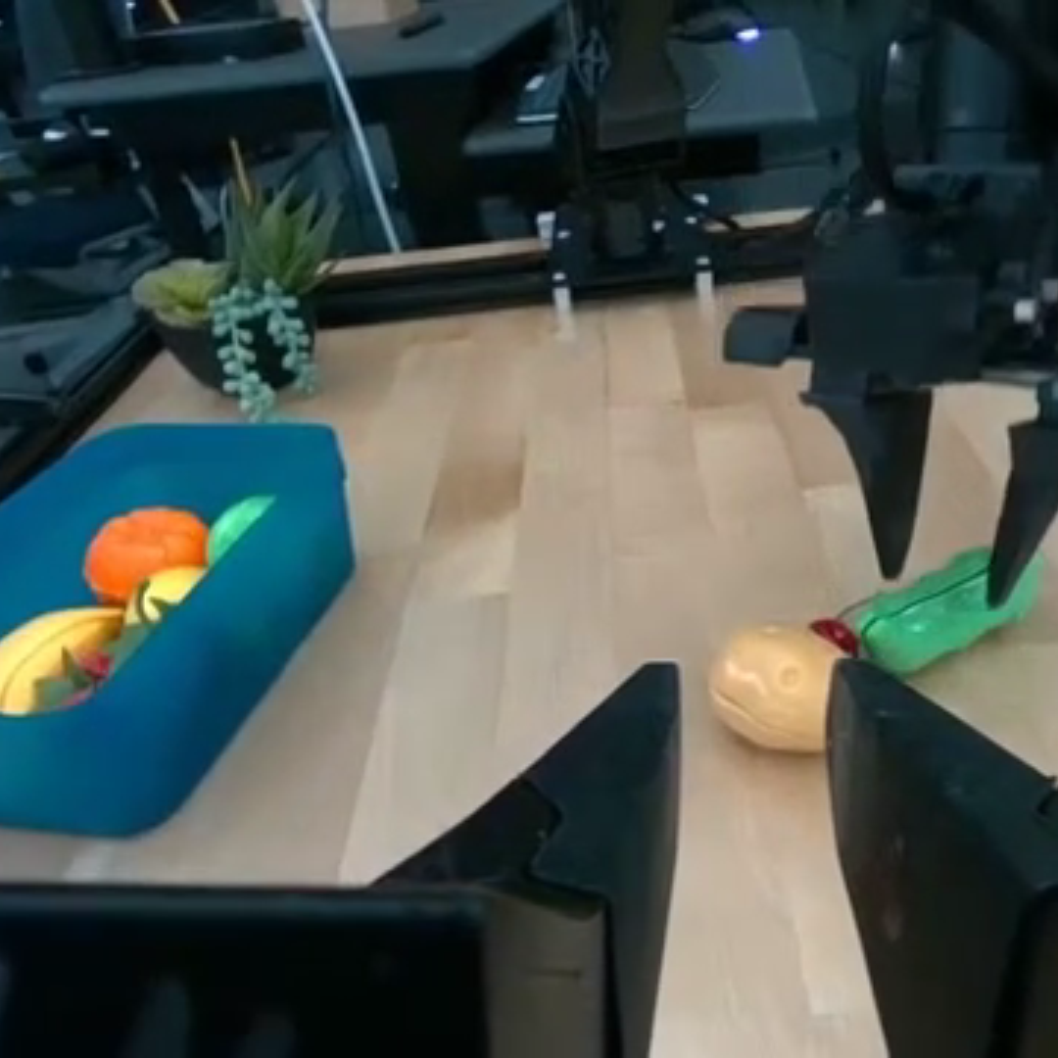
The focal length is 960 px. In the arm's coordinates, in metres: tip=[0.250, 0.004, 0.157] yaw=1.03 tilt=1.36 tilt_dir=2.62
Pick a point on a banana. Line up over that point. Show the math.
Banana: pixel (77, 630)
Going straight down, the gripper lands: below the image
Error right in the image ~ -0.261 m
Error up in the image ~ 0.217 m
Image right, in the arm's axes = (cos(yaw), sin(yaw)) = (cos(1.03), sin(1.03)) = (0.515, 0.857)
Image up, in the arm's axes = (-sin(yaw), cos(yaw)) = (-0.857, 0.515)
Move = error right * image right + error up * image up = -0.261 * (0.515, 0.857) + 0.217 * (-0.857, 0.515) = (-0.320, -0.112) m
Goal = tip + move = (0.250, 0.004) + (-0.320, -0.112) = (-0.070, -0.108) m
Length of the move = sqrt((-0.320)**2 + (-0.112)**2) = 0.339 m
Lined up to begin with (within 0.02 m)? 0.339 >= 0.02, so no
